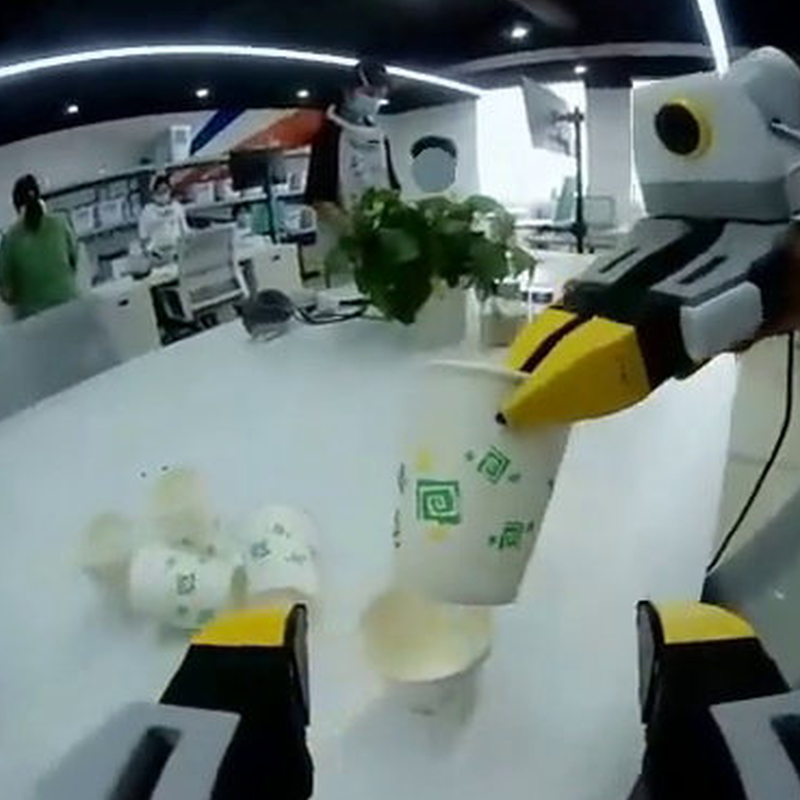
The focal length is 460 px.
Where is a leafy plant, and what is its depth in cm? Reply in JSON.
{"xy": [404, 250], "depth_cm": 74.6}
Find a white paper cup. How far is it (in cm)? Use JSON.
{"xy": [178, 586], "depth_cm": 26.4}
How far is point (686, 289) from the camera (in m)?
0.141
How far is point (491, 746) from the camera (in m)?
0.221
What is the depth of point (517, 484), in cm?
15.2
